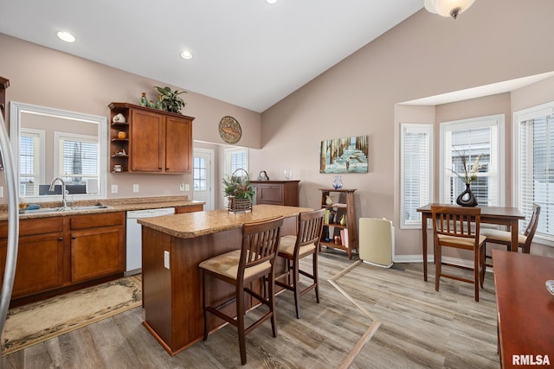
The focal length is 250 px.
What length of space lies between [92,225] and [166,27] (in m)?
2.55

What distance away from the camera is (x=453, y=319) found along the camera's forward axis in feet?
7.53

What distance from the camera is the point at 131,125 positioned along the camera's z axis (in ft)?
11.4

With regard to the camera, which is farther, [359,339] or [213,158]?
[213,158]

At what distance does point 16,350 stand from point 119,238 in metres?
1.38

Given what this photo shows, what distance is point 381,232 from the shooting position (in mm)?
3615

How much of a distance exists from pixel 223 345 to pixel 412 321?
169 cm

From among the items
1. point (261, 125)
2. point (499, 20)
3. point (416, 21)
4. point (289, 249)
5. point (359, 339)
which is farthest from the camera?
point (261, 125)

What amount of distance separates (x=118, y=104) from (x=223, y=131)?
6.11 ft

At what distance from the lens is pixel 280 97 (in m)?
5.18

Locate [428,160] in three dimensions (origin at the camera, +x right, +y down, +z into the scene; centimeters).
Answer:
(240, -39, 391)

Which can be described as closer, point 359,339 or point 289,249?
point 359,339

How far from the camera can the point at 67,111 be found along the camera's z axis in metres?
3.19

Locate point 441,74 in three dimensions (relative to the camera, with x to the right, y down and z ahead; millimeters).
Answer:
(2274, -1524, 3408)

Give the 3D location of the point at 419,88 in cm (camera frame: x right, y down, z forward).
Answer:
(208, -140, 359)

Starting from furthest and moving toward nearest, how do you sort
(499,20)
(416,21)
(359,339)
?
(416,21) > (499,20) > (359,339)

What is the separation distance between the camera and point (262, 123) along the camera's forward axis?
567 cm

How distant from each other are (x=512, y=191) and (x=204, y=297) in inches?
161

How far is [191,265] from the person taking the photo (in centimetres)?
194

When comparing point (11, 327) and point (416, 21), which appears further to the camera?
point (416, 21)

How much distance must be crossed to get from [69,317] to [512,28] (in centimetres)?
568

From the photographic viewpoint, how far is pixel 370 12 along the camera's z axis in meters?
3.39

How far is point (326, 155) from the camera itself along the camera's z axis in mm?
4555
